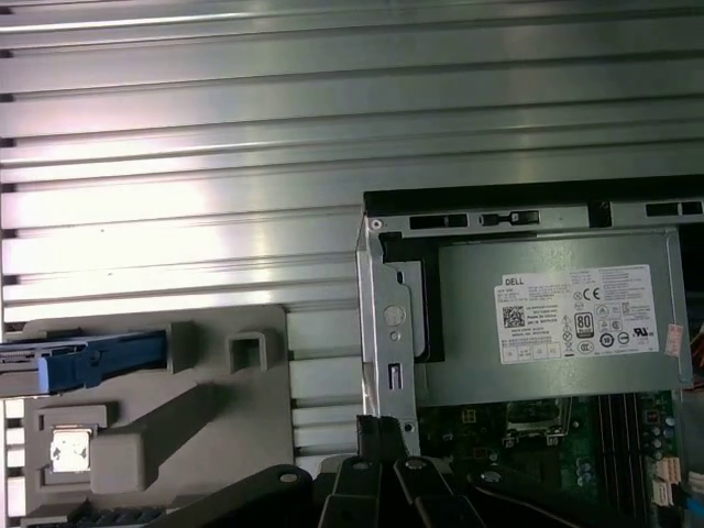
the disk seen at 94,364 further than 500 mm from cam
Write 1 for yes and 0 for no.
0
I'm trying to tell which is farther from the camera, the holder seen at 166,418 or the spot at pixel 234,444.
spot at pixel 234,444
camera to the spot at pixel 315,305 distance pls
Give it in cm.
36.6
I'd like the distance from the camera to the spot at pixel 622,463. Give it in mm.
338
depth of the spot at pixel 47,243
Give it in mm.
367
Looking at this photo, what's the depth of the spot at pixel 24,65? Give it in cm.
37.6
